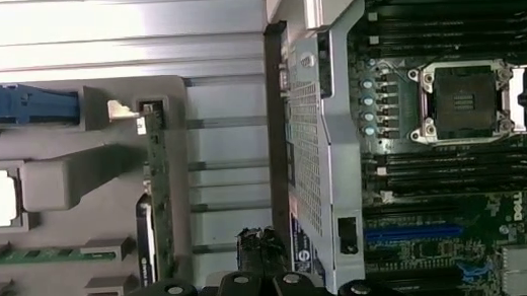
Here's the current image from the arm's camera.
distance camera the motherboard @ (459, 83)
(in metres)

About 0.361 metres from the camera.

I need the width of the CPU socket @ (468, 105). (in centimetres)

That'd be about 8.7 centimetres.

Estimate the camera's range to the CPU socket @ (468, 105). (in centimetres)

It's roughly 36.1 centimetres from the lens.

